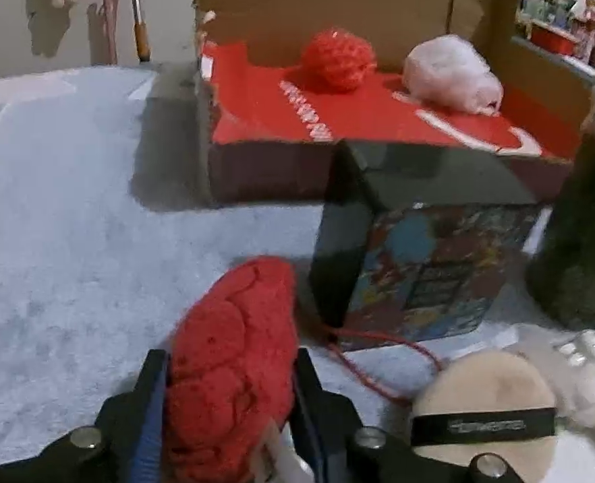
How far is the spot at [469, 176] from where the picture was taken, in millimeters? 131mm from the camera.
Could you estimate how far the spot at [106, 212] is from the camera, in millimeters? Looks like 191mm.
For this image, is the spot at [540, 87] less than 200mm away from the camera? no
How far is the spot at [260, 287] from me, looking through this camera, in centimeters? Close to 11.6cm.
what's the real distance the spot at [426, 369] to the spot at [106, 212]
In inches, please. My estimate is 6.4in.
